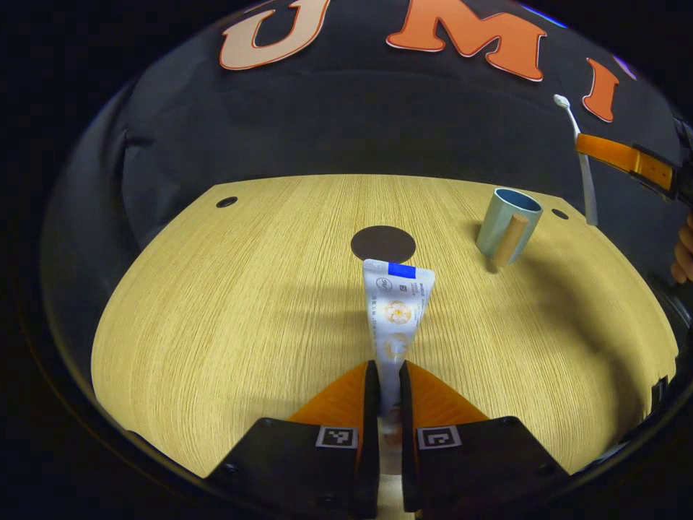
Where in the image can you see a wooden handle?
[509, 243]

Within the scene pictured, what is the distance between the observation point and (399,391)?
0.098m

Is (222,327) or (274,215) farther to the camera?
(274,215)

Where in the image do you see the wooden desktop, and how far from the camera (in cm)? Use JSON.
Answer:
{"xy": [229, 318], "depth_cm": 26.0}

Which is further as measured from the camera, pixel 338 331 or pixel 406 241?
pixel 406 241

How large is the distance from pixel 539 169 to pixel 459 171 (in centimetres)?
26.6

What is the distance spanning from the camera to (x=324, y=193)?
19.38 inches

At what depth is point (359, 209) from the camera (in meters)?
0.433

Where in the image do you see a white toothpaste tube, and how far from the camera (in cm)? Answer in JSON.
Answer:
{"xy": [395, 306], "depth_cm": 12.5}

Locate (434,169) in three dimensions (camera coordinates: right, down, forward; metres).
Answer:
(0.224, -0.279, 0.541)

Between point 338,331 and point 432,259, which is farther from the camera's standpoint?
point 432,259

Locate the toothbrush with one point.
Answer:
(583,162)

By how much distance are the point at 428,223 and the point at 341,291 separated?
0.222m

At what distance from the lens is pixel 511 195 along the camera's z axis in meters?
0.299

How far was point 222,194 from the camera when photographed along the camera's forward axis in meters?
0.556

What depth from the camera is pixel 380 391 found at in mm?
101

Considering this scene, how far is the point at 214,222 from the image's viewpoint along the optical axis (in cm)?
44.4

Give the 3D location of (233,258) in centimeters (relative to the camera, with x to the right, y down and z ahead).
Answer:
(-18.5, -0.4, 34.5)

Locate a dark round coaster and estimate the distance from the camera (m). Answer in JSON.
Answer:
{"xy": [382, 243], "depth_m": 0.351}

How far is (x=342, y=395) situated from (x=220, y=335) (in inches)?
8.49

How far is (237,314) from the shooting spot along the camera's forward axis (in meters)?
0.263

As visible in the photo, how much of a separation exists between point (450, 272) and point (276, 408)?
292 mm
